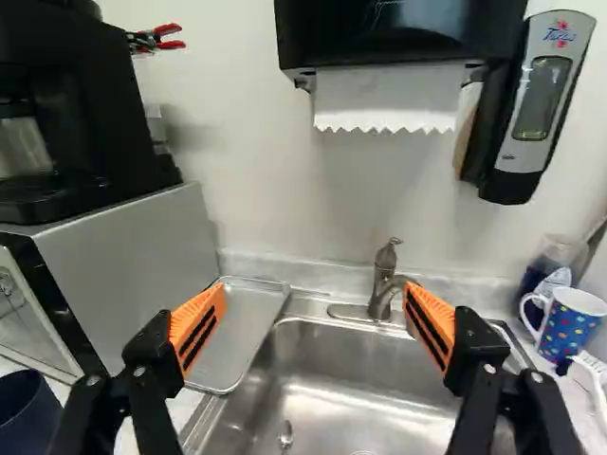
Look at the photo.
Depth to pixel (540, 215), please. 50 centimeters
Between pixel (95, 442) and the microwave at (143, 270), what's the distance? 45 centimeters
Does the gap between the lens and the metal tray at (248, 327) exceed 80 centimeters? nope
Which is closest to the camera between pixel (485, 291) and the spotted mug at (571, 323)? the spotted mug at (571, 323)
